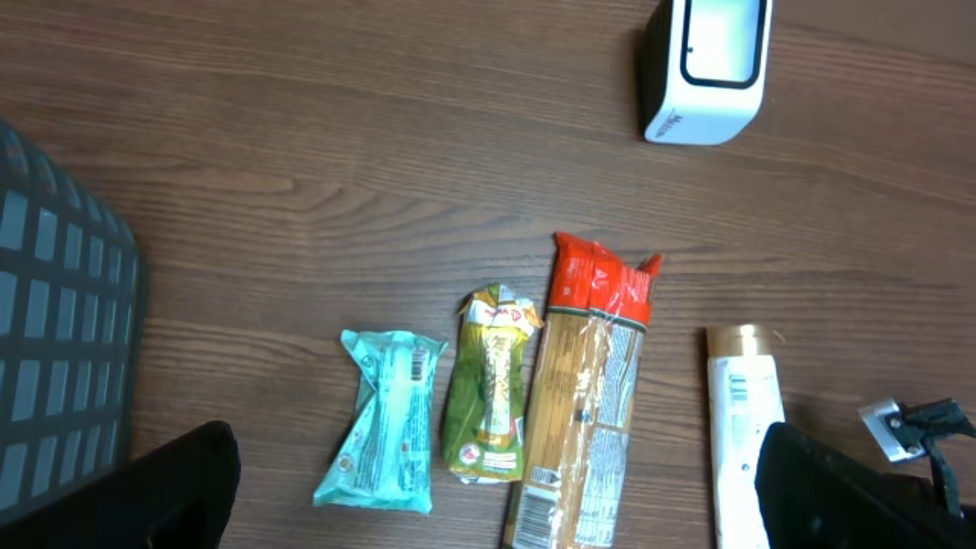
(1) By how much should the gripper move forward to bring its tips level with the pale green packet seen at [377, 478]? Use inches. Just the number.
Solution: 6.8
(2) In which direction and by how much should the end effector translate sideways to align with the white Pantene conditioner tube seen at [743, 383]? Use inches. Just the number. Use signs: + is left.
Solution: -7.8
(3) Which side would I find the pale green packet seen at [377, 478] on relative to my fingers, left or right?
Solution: left
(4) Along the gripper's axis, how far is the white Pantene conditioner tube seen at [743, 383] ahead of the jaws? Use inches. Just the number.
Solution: 9.4
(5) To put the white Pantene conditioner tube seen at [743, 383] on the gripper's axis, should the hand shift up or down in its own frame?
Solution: down
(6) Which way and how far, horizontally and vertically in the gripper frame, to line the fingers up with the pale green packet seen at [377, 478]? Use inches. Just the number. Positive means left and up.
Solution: 3.0, -7.9
